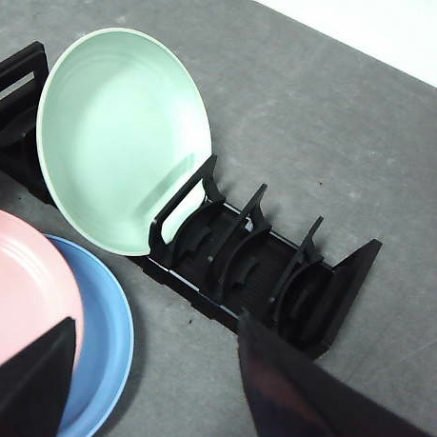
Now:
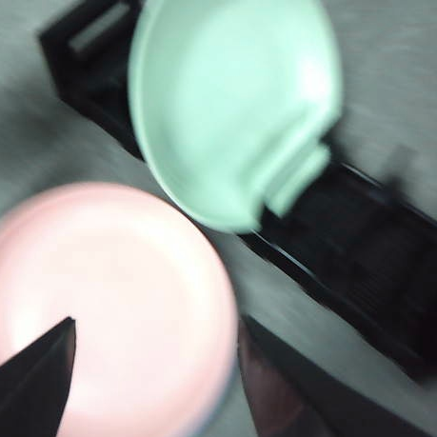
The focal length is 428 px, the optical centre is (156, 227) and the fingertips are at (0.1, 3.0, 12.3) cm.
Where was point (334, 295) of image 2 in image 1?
[214, 304]
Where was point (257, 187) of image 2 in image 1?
[151, 220]
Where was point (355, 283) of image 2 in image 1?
[230, 293]
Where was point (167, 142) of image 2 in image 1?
[71, 184]
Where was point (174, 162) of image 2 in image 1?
[79, 201]
